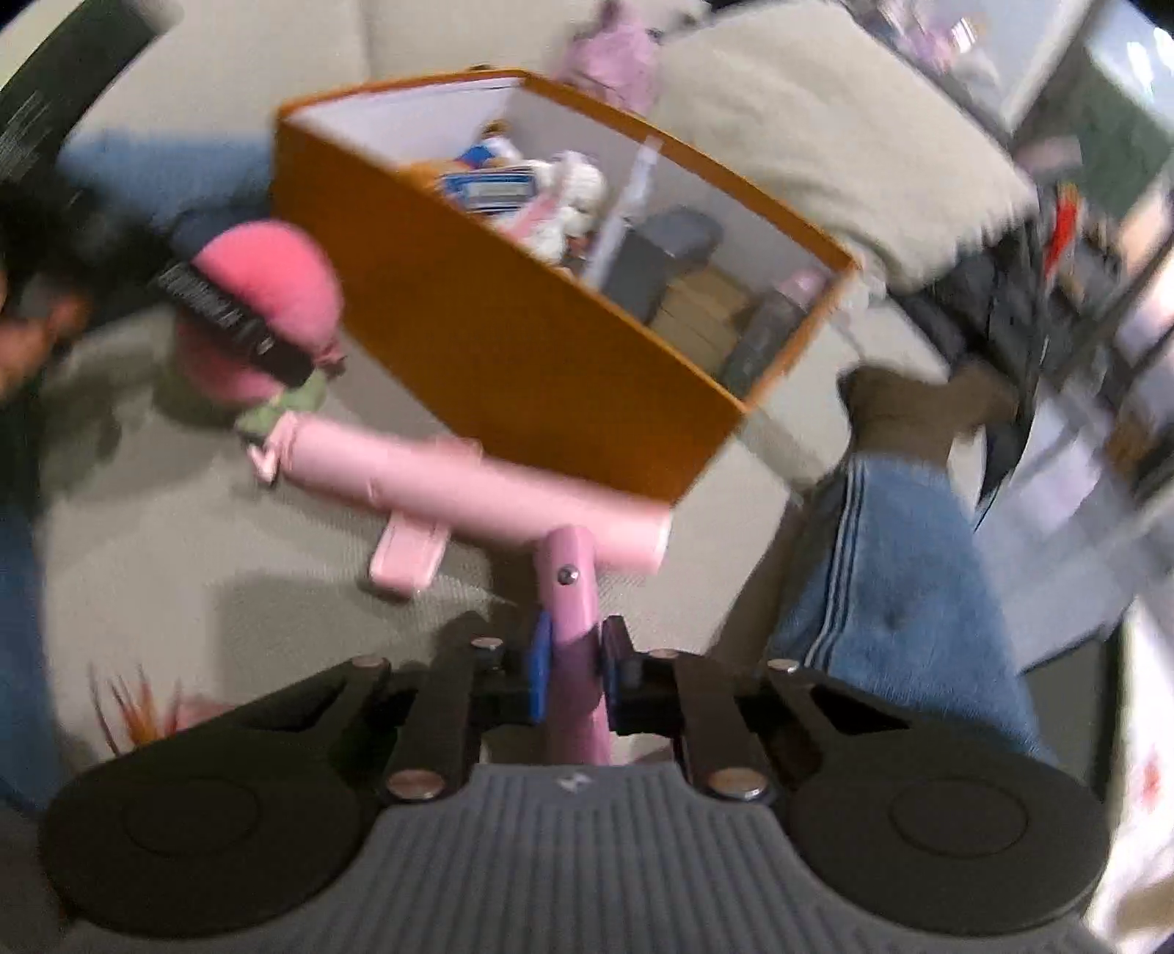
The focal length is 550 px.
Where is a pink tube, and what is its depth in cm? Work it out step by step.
Location: (511, 505)
Edges: (453, 528), (470, 459)
Size in the image = sqrt((470 - 453)**2 + (528 - 459)**2) = 71 px
Real size ~ 3.0 cm
Distance from the camera = focal length * real size / size in the image = 550 * 3.0 / 71 = 23.2 cm
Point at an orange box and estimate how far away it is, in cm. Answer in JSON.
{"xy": [532, 365], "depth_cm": 22.2}
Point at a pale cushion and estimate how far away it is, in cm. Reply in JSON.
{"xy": [789, 94], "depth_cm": 46.3}
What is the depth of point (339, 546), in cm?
23.5
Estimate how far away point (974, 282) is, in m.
0.509
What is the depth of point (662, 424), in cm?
20.0
